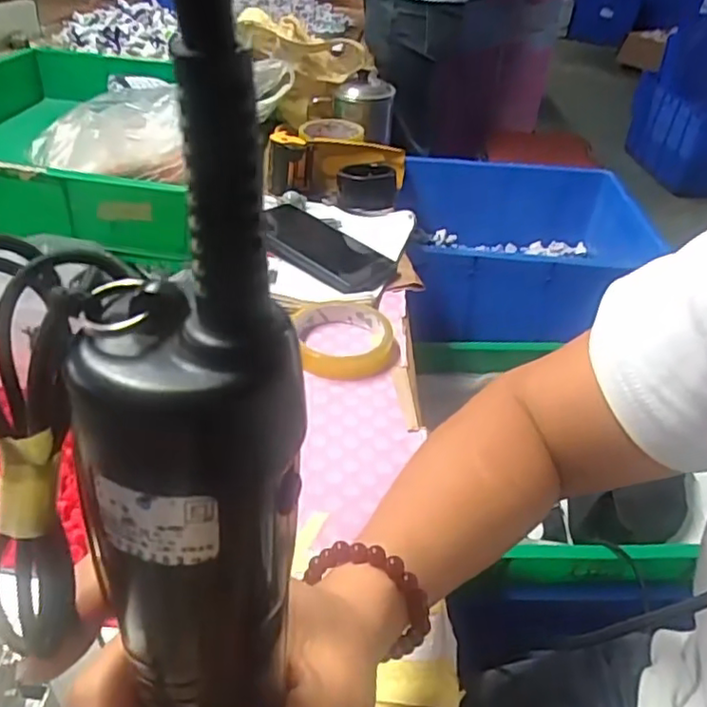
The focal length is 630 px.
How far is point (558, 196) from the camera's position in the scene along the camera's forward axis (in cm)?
151.6

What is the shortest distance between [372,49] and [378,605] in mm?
1700

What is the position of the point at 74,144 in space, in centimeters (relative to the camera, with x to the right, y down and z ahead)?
(-30.9, -23.2, 67.4)

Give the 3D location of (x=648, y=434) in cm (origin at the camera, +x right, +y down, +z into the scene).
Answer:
(13.6, 3.7, 29.9)

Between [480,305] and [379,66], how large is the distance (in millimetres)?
958

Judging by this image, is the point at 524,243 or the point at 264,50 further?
the point at 524,243

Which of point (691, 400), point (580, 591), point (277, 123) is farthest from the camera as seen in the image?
point (277, 123)

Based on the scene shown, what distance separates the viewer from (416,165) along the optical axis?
1.433 meters

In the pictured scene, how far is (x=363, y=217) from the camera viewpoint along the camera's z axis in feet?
2.530

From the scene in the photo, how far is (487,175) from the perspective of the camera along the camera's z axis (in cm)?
147.1

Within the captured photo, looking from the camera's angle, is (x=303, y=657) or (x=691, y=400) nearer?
(x=303, y=657)

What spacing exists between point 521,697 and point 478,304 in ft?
2.433

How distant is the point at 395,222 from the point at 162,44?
2.693ft

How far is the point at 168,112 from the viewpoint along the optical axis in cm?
78.8

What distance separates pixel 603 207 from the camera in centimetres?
150.6

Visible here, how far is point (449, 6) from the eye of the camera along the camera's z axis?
1.691m

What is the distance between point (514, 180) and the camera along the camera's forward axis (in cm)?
148.2

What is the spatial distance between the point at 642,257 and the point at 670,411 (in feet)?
3.640

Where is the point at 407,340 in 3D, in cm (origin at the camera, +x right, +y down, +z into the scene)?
(4.8, -1.2, 56.9)

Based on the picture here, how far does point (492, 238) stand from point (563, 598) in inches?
38.48

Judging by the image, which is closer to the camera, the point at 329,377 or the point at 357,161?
the point at 329,377

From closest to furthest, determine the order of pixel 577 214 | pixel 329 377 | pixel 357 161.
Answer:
pixel 329 377
pixel 357 161
pixel 577 214

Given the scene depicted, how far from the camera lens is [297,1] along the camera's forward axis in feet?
8.185
